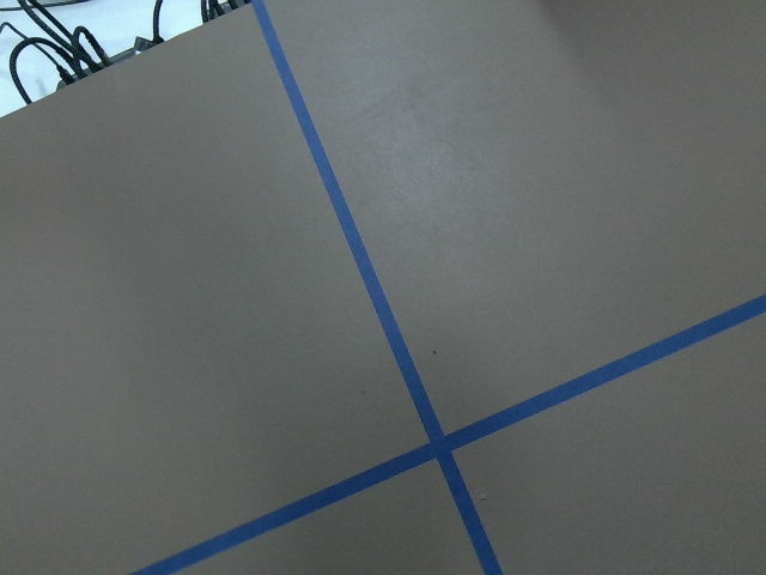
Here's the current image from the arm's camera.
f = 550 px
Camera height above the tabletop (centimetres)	37
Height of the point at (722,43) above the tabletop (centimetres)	0
